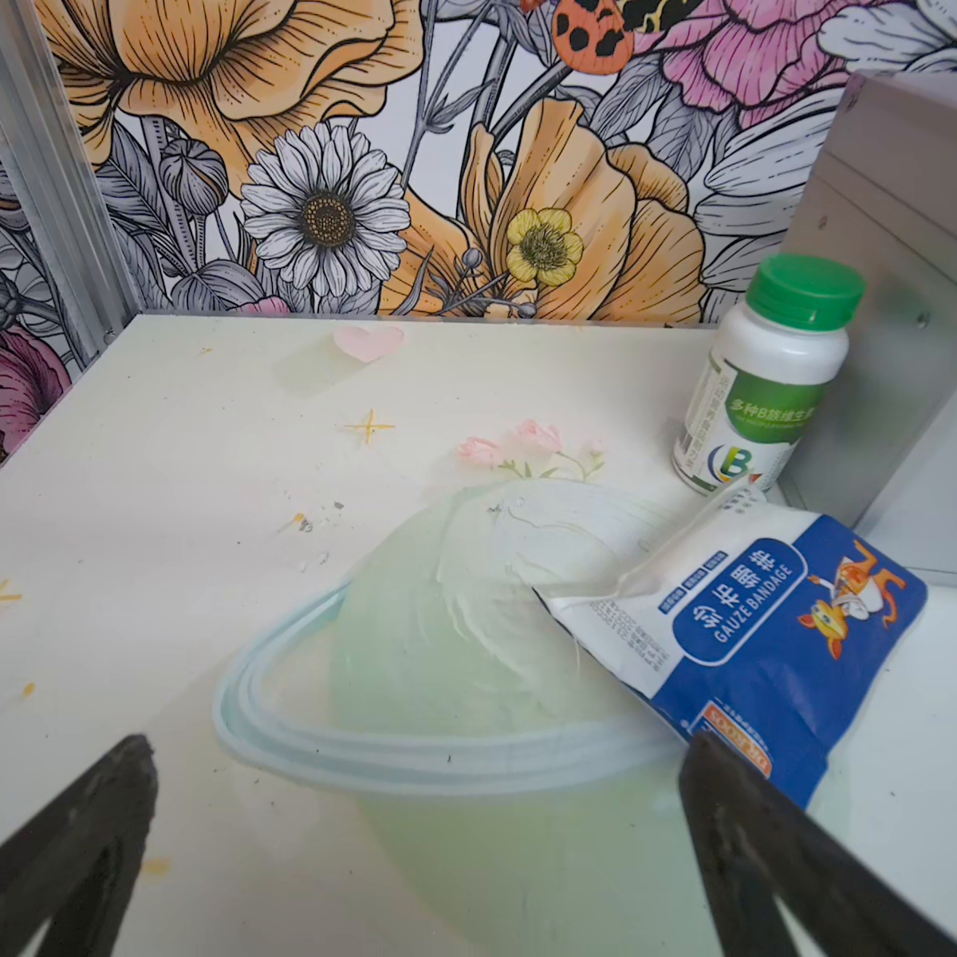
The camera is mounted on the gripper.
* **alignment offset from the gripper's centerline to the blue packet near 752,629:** right: 0.117 m, then down: 0.049 m
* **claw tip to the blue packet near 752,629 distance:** 0.152 m
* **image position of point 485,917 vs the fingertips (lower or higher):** lower
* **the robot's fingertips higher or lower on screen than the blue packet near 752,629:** lower
